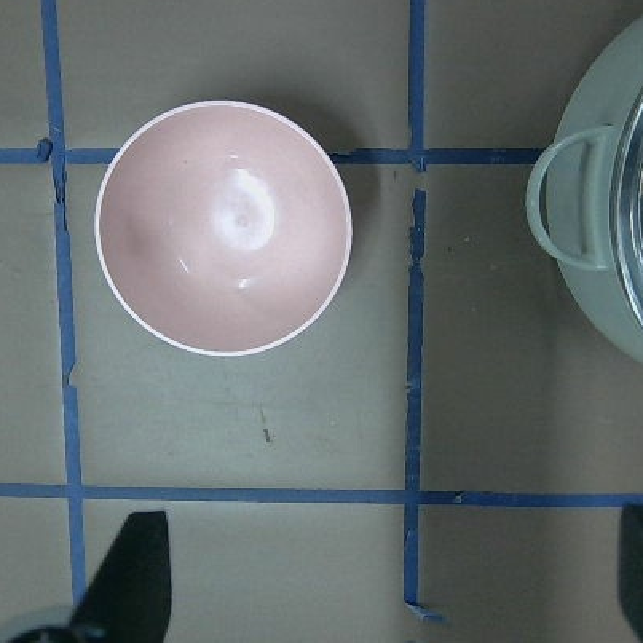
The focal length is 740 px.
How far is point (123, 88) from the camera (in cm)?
48.5
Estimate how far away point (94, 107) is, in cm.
48.7
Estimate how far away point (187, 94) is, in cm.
48.4
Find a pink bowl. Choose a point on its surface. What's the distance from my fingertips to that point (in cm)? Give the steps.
Where the fingertips would meet: pixel (388, 527), depth ≈ 16.0 cm
Pink bowl: pixel (222, 227), depth ≈ 48.7 cm
Forward = object depth - fingertip depth = 48.7 - 16.0 = 32.7 cm
Right of the fingertips ≈ -8.5 cm
Down from the fingertips ≈ -7.9 cm
Straight-line distance = √(forward² + right² + down²) = √(32.7² + (-8.5)² + (-7.9)²) = 34.7 cm
